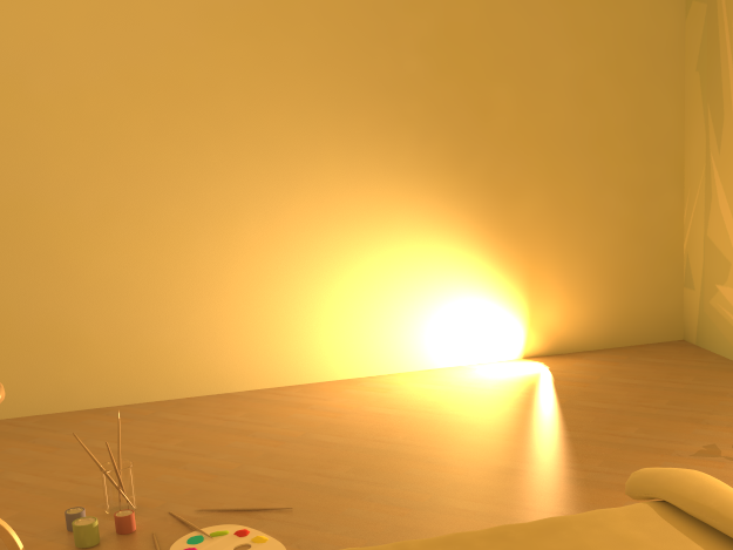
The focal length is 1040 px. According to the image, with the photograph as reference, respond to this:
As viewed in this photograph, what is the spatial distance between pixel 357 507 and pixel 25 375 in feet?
6.38

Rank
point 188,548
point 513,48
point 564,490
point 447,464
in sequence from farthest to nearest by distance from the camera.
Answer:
point 513,48
point 447,464
point 564,490
point 188,548

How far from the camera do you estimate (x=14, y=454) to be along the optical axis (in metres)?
4.11

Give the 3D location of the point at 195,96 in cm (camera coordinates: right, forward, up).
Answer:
(-73, 458, 76)

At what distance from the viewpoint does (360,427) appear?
13.6ft

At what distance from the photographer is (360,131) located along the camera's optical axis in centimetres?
474

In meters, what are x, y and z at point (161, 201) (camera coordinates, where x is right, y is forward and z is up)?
(-0.88, 4.61, 0.32)

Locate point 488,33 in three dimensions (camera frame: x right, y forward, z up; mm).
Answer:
(561, 4796, 1103)

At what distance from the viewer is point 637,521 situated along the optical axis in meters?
2.04

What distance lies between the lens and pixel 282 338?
4808 millimetres

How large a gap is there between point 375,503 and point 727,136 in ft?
8.26

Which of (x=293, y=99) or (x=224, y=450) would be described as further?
(x=293, y=99)

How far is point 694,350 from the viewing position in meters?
5.02

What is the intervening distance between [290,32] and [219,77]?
364 mm

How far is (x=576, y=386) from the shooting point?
453 centimetres

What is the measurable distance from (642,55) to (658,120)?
1.05ft

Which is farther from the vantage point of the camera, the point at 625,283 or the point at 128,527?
the point at 625,283

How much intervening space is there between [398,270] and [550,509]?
1893 mm

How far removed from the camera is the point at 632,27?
4935mm

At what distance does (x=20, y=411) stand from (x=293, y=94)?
71.5 inches

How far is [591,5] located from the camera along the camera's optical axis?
4878 millimetres

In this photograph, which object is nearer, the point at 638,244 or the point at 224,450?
the point at 224,450

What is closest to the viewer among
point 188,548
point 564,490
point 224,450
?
point 188,548
